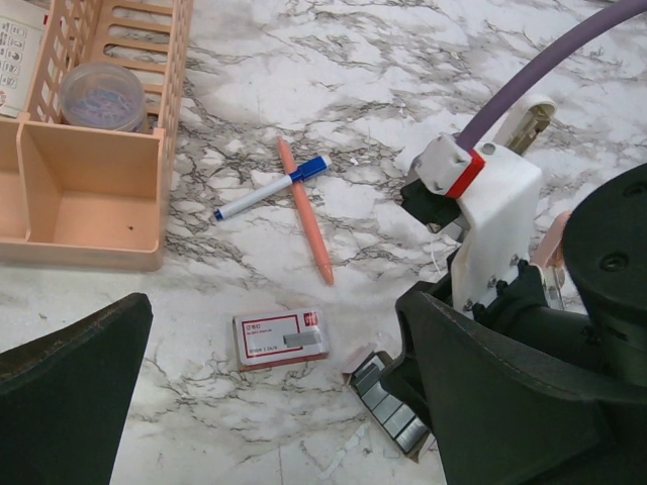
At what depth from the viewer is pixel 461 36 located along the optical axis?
0.524 meters

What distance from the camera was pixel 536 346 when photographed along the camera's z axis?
0.628ft

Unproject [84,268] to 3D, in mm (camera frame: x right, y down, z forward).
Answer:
(-179, 19, 316)

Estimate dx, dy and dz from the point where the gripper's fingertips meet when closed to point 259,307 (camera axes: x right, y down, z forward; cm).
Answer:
(-3.6, 3.1, 19.4)

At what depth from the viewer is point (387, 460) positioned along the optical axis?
0.328 meters

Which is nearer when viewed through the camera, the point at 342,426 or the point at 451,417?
the point at 451,417

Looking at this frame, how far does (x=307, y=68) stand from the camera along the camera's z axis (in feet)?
1.459

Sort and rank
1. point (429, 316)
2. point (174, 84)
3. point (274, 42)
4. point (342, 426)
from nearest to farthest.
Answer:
point (429, 316)
point (342, 426)
point (174, 84)
point (274, 42)

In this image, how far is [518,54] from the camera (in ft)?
1.770

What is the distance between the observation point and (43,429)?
0.083 m

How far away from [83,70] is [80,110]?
3.1 centimetres

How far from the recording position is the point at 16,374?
0.077 meters

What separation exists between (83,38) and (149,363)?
27.6 centimetres

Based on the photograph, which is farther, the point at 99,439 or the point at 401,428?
the point at 401,428

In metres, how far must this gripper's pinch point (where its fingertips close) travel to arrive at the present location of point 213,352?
0.195

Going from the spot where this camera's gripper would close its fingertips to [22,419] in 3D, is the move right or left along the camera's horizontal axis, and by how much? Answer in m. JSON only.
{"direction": "left", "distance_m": 0.040}

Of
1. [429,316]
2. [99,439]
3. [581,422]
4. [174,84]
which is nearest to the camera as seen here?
[581,422]

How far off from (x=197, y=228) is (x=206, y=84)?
14.7cm

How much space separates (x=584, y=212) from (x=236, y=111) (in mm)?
334

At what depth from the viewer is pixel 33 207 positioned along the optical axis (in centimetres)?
27.9

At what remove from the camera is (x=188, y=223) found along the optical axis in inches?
13.85

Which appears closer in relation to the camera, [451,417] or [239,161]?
[451,417]

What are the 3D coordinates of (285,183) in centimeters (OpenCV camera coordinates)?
(-3.3, -5.0, 37.2)

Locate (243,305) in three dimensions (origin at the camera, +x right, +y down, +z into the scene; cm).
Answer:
(-6.3, 5.0, 34.0)

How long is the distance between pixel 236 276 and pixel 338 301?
8.6cm

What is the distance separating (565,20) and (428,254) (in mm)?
420

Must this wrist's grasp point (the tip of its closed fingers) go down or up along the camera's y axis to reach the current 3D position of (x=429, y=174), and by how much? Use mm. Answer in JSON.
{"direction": "up", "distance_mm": 49}
